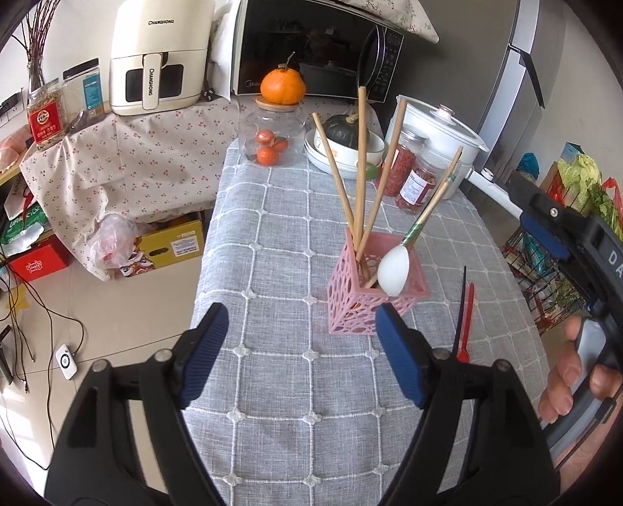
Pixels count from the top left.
Compute the depth of the black stick at 462,304 in camera coordinates. Answer in inches.
12.2

Compute the depth of the white spoon at 393,271 in camera coordinates. Answer in inches.
6.2

Compute the depth of the point at 252,214 in camera coordinates. Answer in inches.
13.9

Compute the depth of the pink lattice holder at 370,296 in camera coordinates. Answer in inches.
7.6

Compute the depth of the point at 212,50 in camera coordinates. Answer in inches.
15.5

